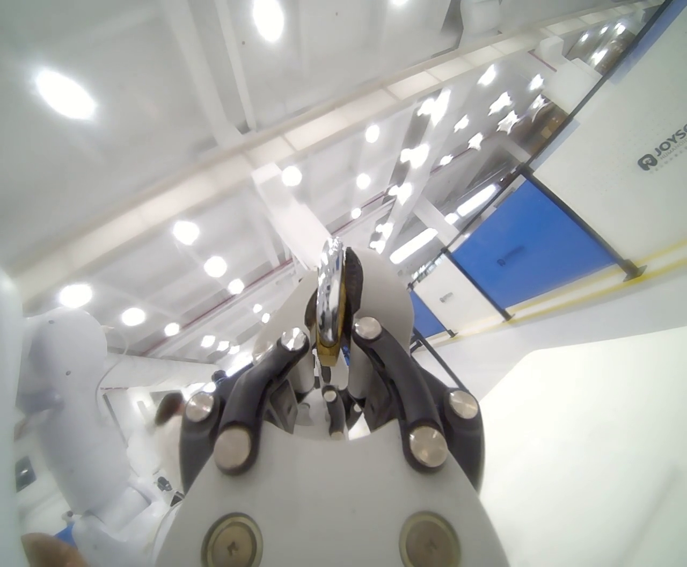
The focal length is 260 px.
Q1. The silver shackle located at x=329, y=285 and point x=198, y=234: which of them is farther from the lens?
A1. point x=198, y=234

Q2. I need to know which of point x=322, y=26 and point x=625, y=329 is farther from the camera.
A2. point x=322, y=26

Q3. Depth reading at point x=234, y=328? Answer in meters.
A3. 7.50 m

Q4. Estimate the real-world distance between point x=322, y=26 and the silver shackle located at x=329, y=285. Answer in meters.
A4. 4.87 m

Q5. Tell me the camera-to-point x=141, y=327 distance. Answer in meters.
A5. 5.56 m

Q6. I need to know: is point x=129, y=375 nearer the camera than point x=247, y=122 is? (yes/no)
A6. no

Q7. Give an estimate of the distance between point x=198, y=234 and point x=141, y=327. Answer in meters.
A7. 2.81 m

